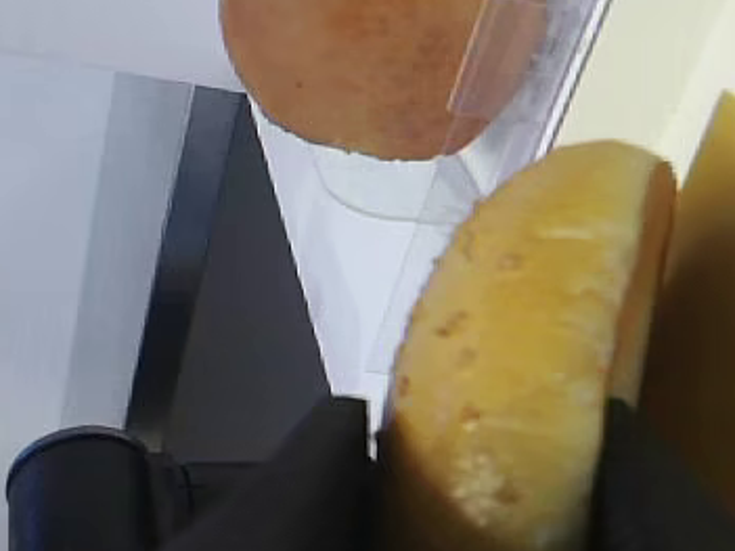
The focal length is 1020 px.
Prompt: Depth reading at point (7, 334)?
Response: 151.4 centimeters

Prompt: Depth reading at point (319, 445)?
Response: 10.4 centimeters

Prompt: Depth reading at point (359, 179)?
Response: 33.2 centimeters

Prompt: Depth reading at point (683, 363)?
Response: 15.7 centimeters

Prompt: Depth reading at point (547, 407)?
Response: 10.6 centimeters

